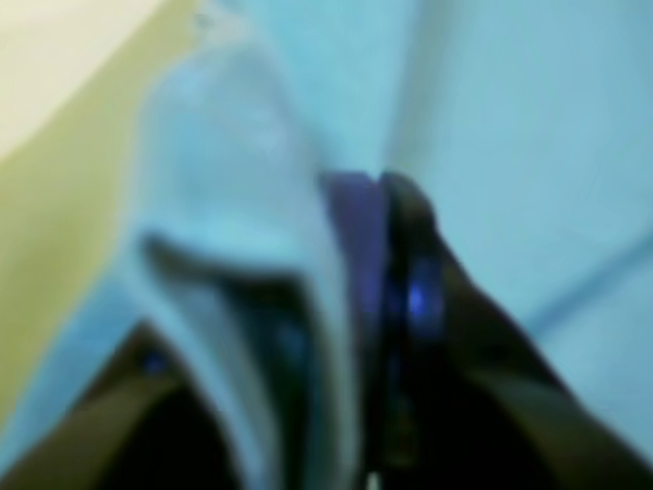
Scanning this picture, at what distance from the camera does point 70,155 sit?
0.514ft

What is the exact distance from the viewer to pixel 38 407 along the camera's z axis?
0.15 m

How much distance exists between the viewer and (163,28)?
17.0cm

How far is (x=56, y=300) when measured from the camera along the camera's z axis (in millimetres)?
152

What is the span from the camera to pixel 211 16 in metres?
0.18

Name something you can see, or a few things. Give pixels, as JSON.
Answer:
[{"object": "T-shirt", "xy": [639, 28]}]

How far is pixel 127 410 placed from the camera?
8.4 centimetres

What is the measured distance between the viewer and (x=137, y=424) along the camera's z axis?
0.08 m

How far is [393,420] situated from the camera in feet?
0.33
